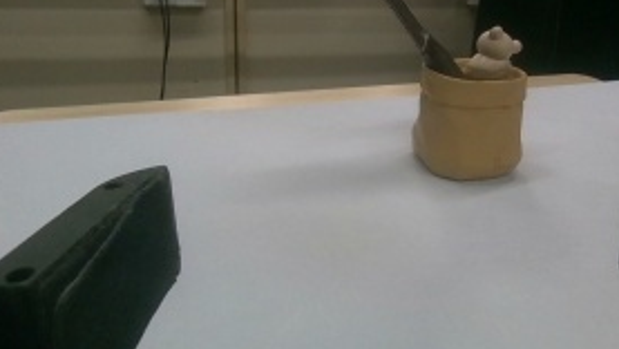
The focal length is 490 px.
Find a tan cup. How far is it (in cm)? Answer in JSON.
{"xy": [468, 128], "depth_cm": 34.6}
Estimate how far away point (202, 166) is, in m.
0.356
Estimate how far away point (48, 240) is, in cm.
6.5
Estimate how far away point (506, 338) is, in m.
0.225
